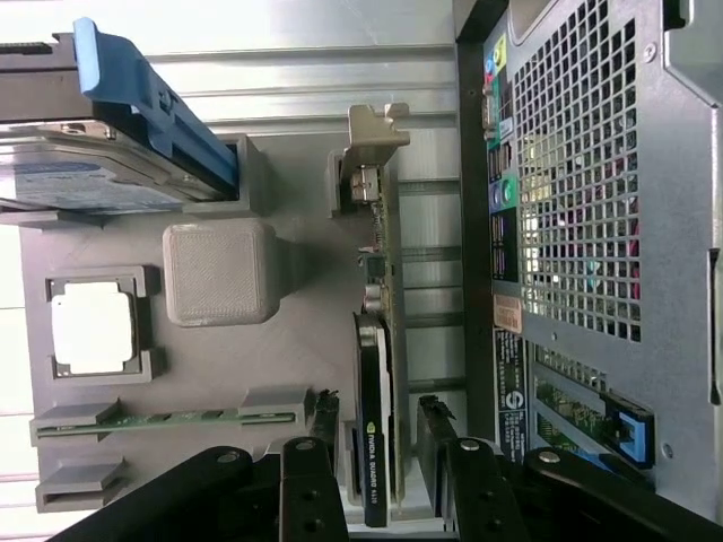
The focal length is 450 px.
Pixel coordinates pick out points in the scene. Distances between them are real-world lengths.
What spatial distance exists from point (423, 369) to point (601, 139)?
0.551 feet

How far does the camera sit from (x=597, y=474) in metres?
0.093

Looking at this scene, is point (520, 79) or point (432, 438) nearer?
point (432, 438)

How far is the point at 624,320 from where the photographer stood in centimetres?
13.3

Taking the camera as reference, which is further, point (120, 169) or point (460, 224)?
point (460, 224)

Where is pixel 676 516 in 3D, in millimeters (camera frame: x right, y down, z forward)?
(56, 42, 78)

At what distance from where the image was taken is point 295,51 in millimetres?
260

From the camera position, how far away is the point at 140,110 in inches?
4.34

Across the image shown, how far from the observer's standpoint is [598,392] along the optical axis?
148 millimetres

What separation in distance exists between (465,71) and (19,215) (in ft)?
0.793

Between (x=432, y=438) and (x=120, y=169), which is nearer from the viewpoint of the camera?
(x=432, y=438)

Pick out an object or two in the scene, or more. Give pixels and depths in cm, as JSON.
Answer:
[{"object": "gpu", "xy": [376, 373], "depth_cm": 18.5}, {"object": "silvery bracket", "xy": [376, 130], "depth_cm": 13.8}]

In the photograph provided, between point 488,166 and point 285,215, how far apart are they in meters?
0.118

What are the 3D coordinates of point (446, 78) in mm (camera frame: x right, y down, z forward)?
(51, -117, 263)

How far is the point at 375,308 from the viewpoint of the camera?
19.1cm

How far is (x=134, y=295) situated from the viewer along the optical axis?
0.242 m

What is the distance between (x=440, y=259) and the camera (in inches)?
10.50

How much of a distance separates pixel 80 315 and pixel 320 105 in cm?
17.8
